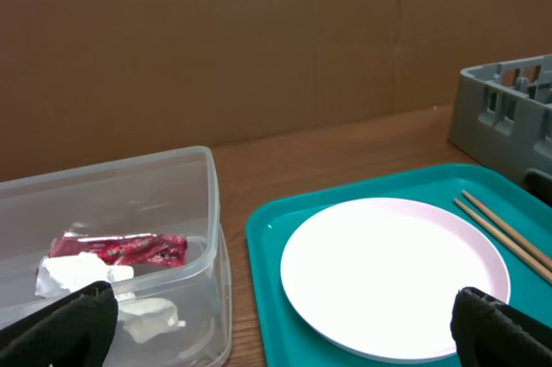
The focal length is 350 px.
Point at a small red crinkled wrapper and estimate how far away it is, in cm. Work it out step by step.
Pixel: (153, 249)
Endpoints: (52, 245), (185, 251)
Size in the image = sqrt((185 - 52)^2 + (251 - 245)^2) = 133 px
Actual size: about 11.8 cm
Distance from the camera = focal length * actual size / size in the image = 350 * 11.8 / 133 = 31.1 cm
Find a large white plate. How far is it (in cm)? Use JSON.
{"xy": [385, 255], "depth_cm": 33.1}
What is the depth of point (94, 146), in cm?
57.3
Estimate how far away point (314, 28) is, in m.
0.546
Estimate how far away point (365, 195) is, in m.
0.420
